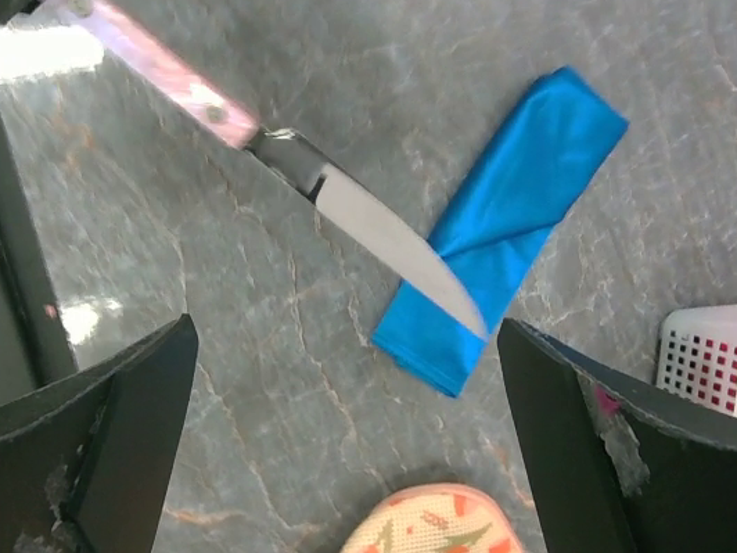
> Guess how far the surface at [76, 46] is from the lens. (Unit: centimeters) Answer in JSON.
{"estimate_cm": 29.8}
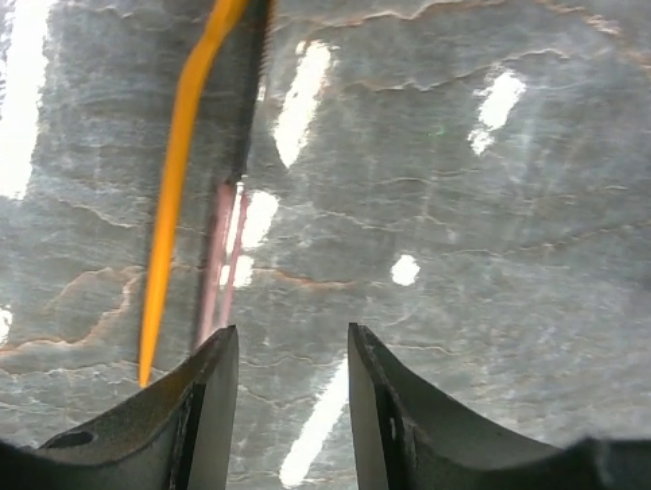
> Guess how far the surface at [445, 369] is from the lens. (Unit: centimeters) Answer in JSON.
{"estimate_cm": 24.7}
